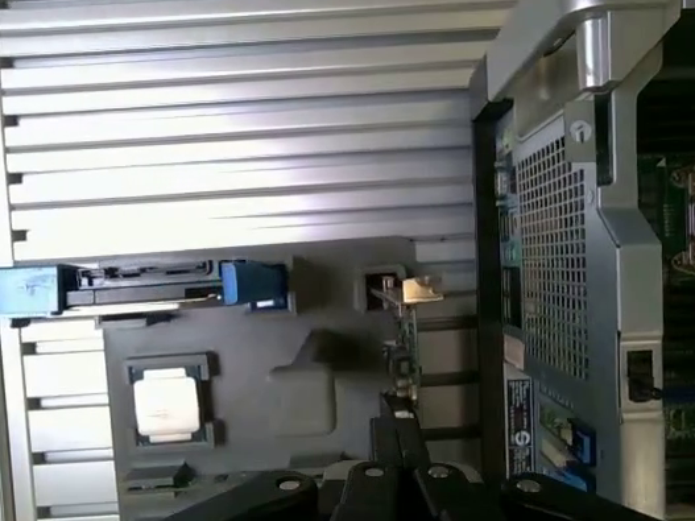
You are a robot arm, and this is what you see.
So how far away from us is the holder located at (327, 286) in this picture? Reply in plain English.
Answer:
The holder located at (327, 286) has a depth from the camera of 348 millimetres.
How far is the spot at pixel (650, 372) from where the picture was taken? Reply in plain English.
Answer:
The spot at pixel (650, 372) is at a depth of 190 millimetres.
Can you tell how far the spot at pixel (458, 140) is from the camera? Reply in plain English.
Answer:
The distance between the camera and the spot at pixel (458, 140) comes out to 354 millimetres.
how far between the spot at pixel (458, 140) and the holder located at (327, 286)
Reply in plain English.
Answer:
In the real scene, the spot at pixel (458, 140) and the holder located at (327, 286) are separated by 132 millimetres, point to point.
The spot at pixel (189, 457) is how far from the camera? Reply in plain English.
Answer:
The distance between the camera and the spot at pixel (189, 457) comes out to 347 millimetres.
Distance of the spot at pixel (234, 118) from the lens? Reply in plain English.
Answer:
The estimated depth of the spot at pixel (234, 118) from the camera is 357 millimetres.
